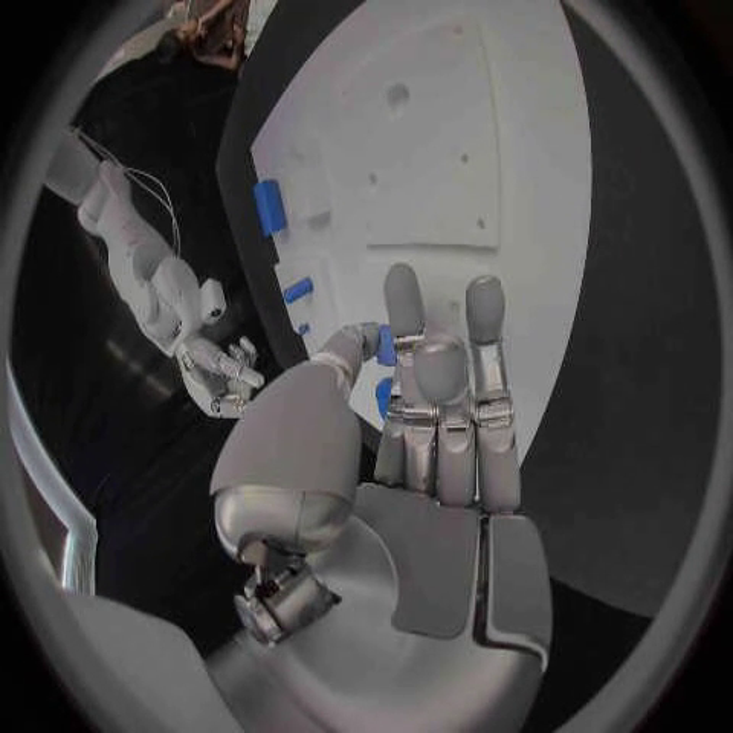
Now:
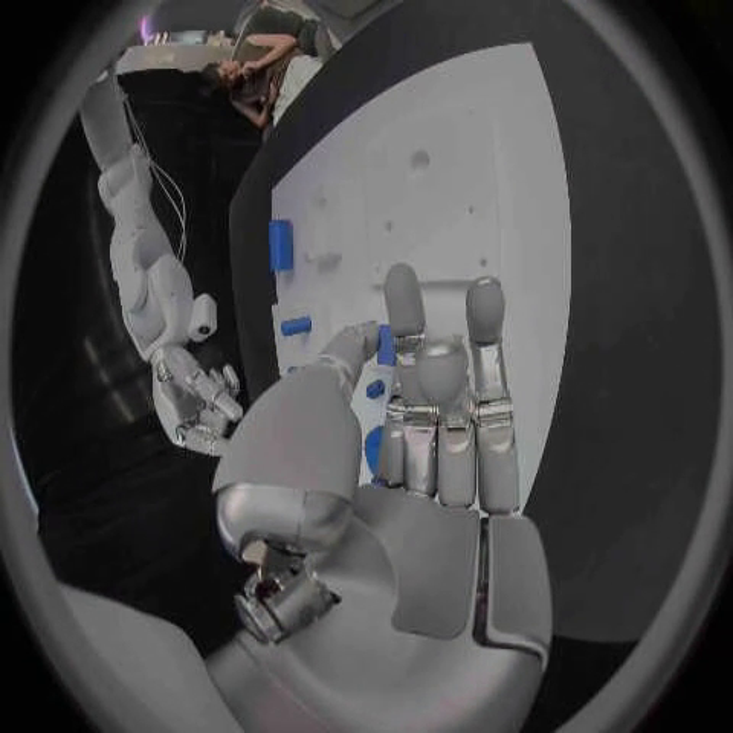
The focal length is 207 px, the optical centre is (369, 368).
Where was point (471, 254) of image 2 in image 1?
[467, 213]
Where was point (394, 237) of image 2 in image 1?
[381, 192]
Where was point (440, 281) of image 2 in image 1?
[435, 241]
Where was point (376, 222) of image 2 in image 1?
[360, 175]
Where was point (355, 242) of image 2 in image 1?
[341, 198]
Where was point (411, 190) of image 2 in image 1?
[393, 136]
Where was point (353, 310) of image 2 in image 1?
[350, 269]
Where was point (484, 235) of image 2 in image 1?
[483, 192]
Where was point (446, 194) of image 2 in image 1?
[435, 140]
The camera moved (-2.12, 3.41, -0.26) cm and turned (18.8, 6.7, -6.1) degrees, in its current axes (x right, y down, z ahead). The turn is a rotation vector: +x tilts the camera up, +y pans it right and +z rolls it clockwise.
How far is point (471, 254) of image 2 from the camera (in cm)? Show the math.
Same point in image 1: (467, 213)
Lens distortion: too large to triangulate
Estimated depth ≈ 12.5 cm
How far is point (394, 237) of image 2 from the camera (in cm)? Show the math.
Same point in image 1: (381, 192)
Lens distortion: too large to triangulate
Estimated depth ≈ 16.2 cm
